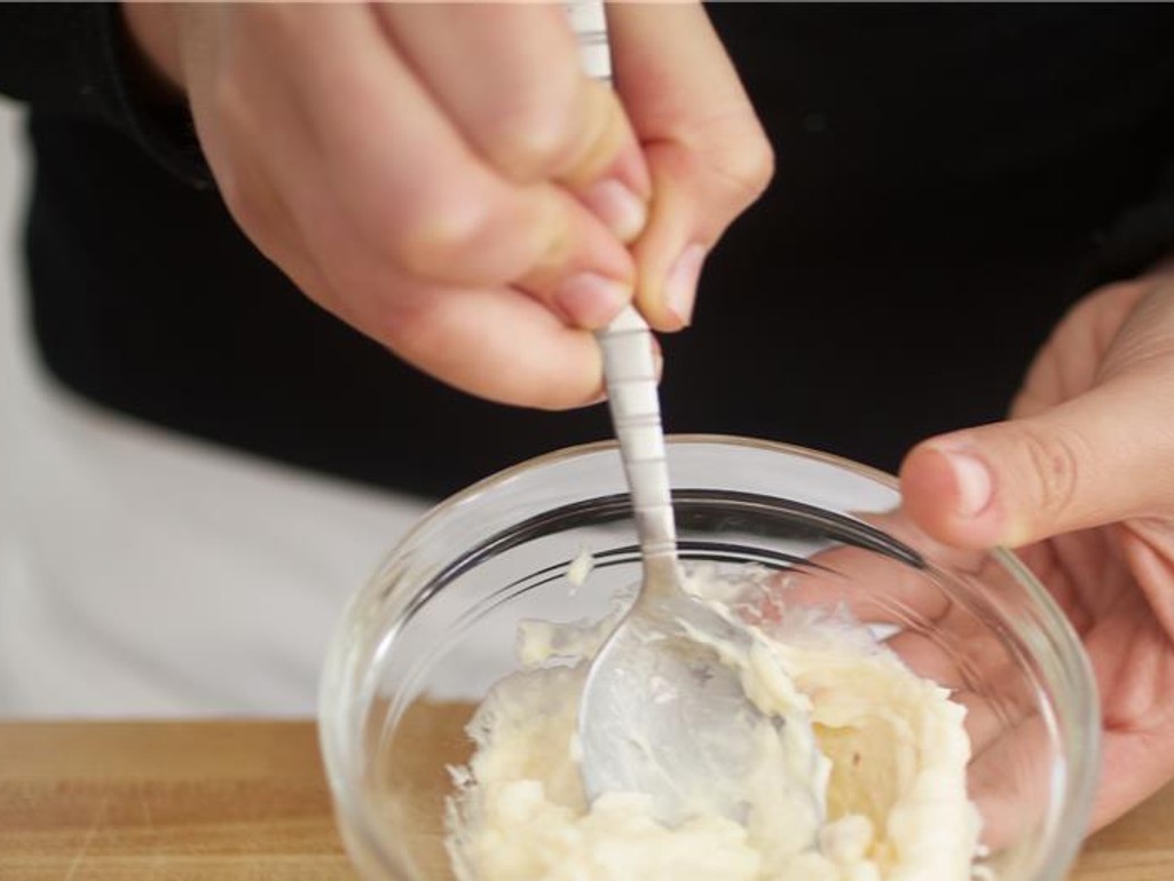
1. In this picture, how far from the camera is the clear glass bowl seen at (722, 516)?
47.5 centimeters.
